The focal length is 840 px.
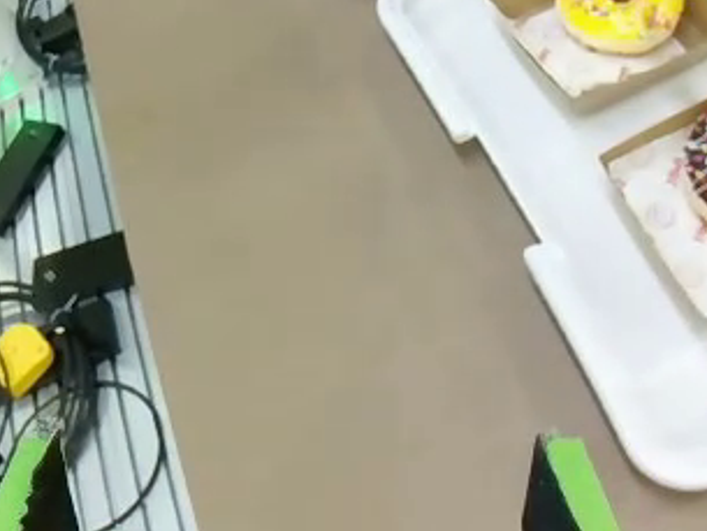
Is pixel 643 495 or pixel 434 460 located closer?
pixel 643 495

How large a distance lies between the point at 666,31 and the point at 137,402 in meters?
0.53

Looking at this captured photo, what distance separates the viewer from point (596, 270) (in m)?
0.51

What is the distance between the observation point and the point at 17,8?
102.0 centimetres

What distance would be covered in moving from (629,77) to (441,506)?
310mm

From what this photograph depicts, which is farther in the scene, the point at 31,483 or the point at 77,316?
the point at 77,316

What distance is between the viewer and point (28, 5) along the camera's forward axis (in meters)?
1.01

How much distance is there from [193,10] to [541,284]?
43.2 centimetres

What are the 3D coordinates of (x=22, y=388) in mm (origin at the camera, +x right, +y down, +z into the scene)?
(-307, 118, 739)

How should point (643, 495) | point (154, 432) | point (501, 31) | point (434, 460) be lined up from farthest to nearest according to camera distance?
point (154, 432) → point (501, 31) → point (434, 460) → point (643, 495)

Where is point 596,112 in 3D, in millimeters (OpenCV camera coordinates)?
(171, -104, 564)

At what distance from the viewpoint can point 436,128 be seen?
60.3 centimetres

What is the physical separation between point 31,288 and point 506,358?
1.665 feet

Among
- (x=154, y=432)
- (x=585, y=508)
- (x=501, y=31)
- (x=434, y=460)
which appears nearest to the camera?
(x=585, y=508)

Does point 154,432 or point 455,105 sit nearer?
point 455,105

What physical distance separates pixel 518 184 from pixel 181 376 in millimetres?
259

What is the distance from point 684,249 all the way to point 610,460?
0.456 ft

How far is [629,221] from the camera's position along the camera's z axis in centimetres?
52.0

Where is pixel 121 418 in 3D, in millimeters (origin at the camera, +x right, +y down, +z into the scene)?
(-206, 139, 728)

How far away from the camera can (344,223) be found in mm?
587

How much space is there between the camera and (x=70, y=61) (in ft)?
3.16

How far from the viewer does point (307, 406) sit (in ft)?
1.73

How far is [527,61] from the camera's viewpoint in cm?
60.0
